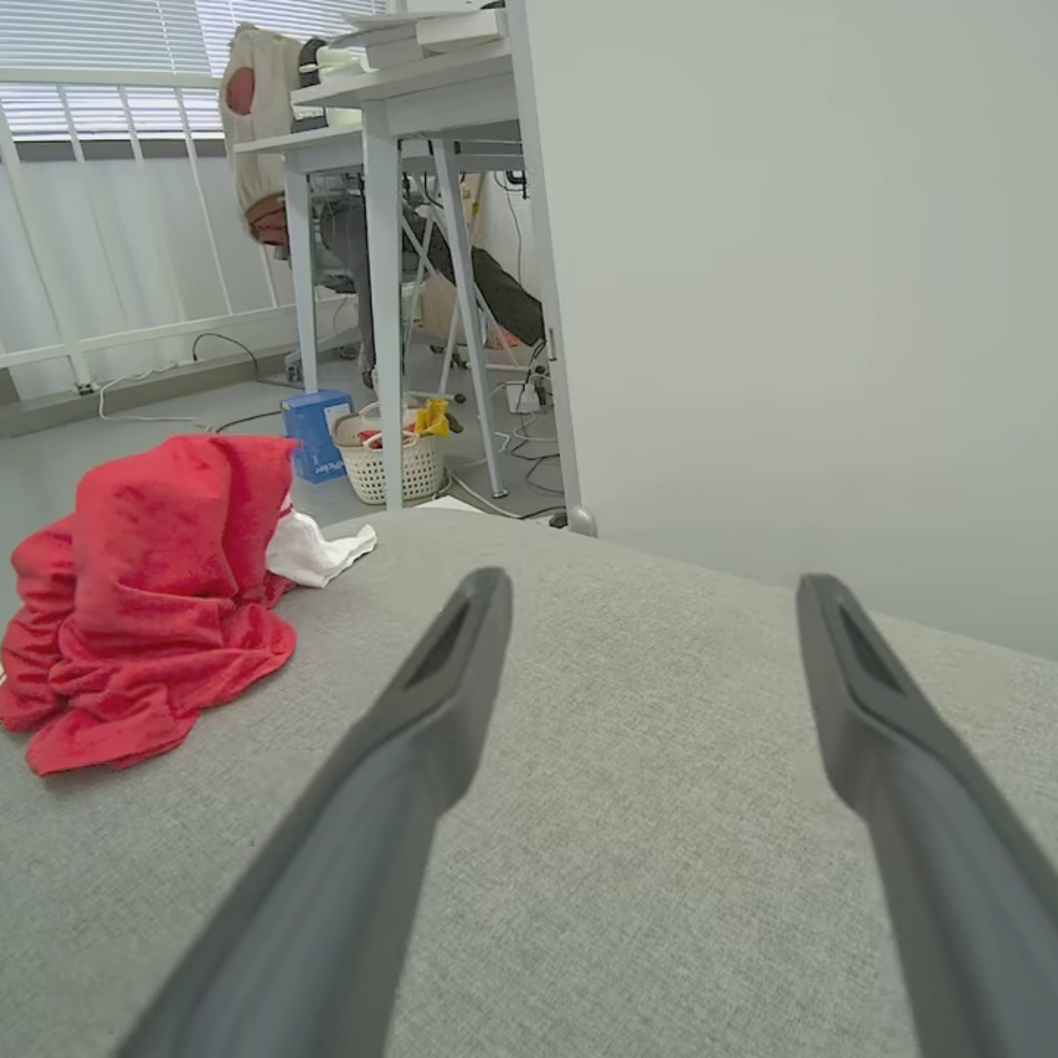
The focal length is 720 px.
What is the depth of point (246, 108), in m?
2.271
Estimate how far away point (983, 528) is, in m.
0.561
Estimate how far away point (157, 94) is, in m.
2.398
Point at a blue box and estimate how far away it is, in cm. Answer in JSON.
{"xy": [313, 409], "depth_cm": 168.9}
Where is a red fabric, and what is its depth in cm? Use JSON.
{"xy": [143, 634], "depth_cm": 33.8}
